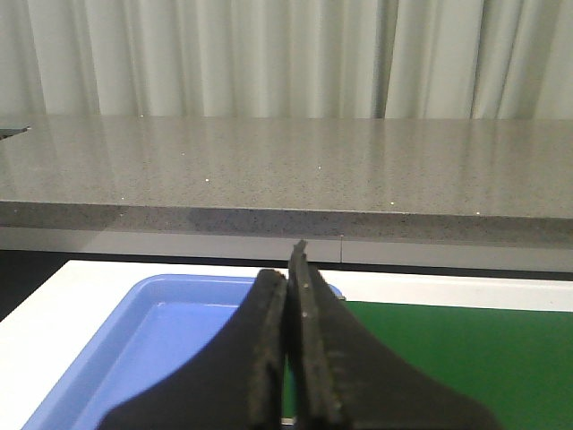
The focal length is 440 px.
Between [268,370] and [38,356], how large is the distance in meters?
0.511

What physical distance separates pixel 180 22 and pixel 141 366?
2.925 ft

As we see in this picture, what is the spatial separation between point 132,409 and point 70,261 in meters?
0.699

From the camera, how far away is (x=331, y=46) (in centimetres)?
108.2

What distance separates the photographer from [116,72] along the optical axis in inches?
45.69

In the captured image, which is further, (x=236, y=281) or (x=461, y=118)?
(x=461, y=118)

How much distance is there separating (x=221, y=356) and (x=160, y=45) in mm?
1158

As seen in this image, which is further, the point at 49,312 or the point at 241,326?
the point at 49,312

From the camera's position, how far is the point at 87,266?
661 mm

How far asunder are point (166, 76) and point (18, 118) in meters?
0.446

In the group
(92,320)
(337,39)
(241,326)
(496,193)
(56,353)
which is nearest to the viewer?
(241,326)

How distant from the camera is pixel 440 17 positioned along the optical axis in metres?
1.028

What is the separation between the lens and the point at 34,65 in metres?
1.191

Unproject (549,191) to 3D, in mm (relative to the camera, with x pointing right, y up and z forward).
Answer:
(378, 6, 638)

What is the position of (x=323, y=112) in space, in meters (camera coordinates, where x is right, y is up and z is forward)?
(0.095, 0.215, 1.143)

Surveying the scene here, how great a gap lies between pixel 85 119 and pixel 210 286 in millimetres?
828

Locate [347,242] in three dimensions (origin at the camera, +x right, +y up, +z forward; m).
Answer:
(0.086, -0.067, 0.621)

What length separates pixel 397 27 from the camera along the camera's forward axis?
1042 mm

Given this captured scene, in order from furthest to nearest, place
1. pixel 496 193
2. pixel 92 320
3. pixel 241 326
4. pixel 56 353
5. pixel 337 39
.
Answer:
pixel 337 39, pixel 496 193, pixel 92 320, pixel 56 353, pixel 241 326

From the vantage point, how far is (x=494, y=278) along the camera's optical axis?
1.987 ft

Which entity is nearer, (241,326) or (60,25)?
(241,326)

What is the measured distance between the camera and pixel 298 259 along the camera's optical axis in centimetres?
11.9

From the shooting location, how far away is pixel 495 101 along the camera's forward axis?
109.5cm
